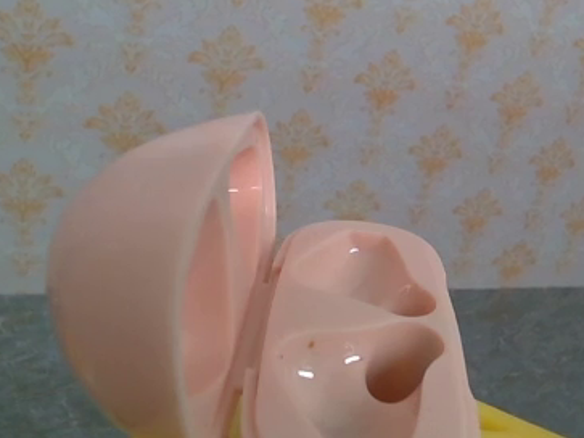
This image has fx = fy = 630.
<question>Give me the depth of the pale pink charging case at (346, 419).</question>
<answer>6.4 cm</answer>
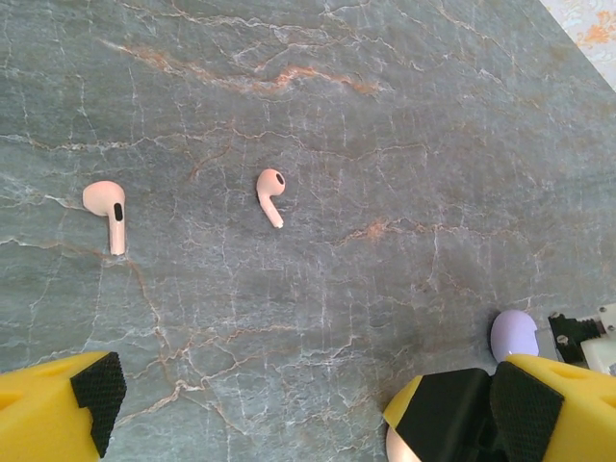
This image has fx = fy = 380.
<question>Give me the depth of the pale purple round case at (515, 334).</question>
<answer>29.7 cm</answer>
